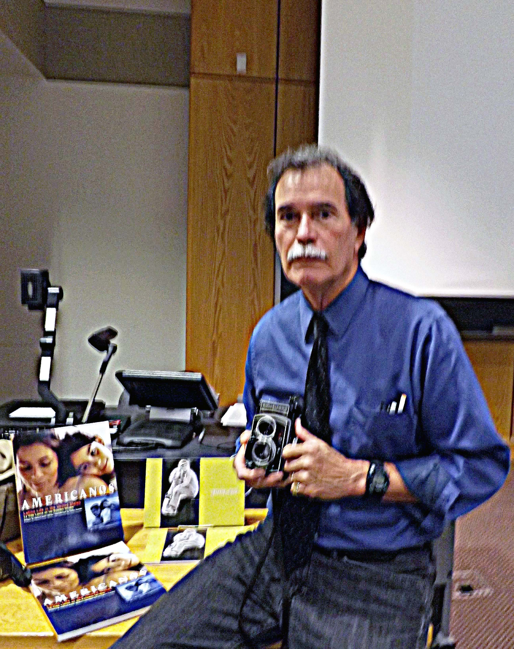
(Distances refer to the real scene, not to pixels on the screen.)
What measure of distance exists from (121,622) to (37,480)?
1.19 feet

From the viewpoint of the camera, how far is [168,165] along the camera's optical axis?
2.97m

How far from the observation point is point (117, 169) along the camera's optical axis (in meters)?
2.95

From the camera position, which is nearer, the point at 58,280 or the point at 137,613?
the point at 137,613

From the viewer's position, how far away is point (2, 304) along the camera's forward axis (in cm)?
287

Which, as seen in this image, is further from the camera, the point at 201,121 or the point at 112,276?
the point at 112,276

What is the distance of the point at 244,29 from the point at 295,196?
6.00 ft

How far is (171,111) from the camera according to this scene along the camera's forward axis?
9.65ft

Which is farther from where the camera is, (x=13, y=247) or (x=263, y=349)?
(x=13, y=247)

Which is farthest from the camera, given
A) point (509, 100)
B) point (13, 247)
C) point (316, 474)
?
point (13, 247)

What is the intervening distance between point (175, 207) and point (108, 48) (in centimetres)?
100

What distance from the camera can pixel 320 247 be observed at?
94cm

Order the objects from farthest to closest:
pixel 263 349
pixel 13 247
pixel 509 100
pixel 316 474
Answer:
pixel 13 247 > pixel 509 100 > pixel 263 349 > pixel 316 474

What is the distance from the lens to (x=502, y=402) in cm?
244

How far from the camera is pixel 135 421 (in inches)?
60.9

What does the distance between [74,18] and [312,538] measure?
3145 mm

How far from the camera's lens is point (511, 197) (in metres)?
2.22

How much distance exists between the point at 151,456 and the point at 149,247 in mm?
1986

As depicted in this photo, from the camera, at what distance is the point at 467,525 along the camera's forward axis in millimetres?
2199

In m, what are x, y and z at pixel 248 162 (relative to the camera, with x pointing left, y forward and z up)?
(0.04, 2.42, 0.81)

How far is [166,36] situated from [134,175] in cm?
84

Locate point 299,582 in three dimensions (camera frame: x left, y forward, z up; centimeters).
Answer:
(-9, 96, -51)

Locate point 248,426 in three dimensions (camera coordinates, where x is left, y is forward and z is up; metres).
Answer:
(0.02, 1.20, -0.25)
